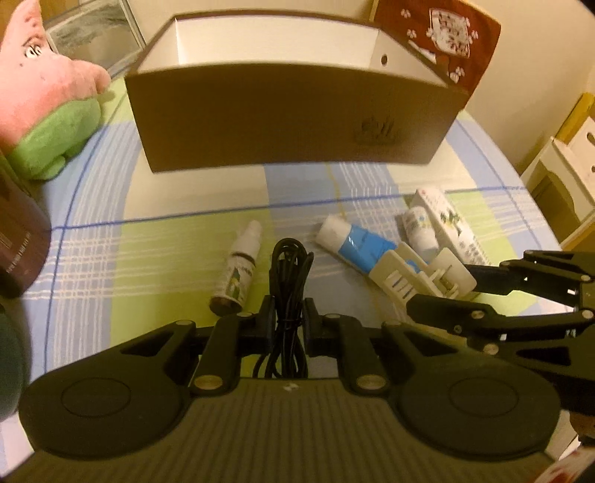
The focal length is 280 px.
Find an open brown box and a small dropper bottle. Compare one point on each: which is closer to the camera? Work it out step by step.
Open brown box: at (290, 111), depth ~ 23.4 cm
Small dropper bottle: at (238, 275), depth ~ 19.8 cm
Comparison: 19.8 < 23.4
Answer: small dropper bottle
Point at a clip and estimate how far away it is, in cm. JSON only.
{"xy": [416, 275], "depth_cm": 16.5}
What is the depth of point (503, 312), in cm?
22.2
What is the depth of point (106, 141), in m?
0.29
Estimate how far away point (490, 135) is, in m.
0.87
